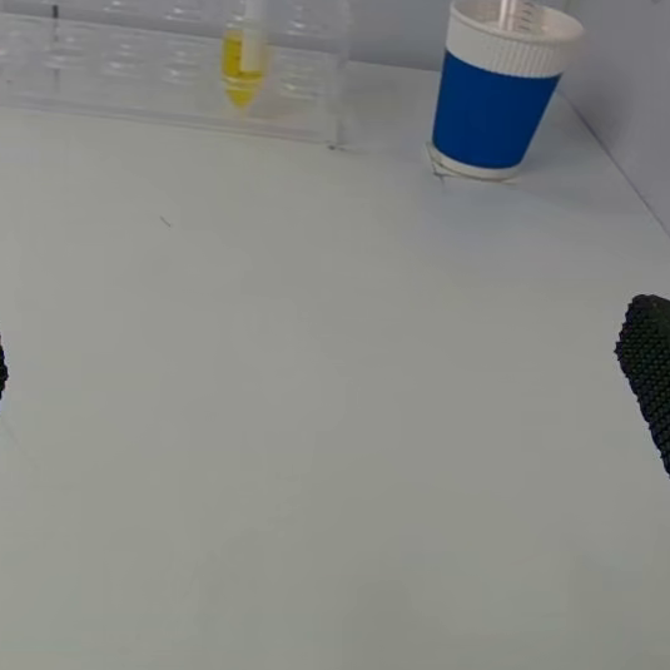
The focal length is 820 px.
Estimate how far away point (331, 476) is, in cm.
29.6
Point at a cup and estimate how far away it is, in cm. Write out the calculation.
Position in the image: (506, 64)
Edge pixels: (491, 179), (515, 32)
Apparent size = √((515 - 491)² + (179 - 32)²) = 149 px
Real size ≈ 8.9 cm
Distance = focal length · real size / apparent size = 820 · 8.9 / 149 = 49.0 cm
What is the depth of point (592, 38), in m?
0.610
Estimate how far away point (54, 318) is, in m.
0.349
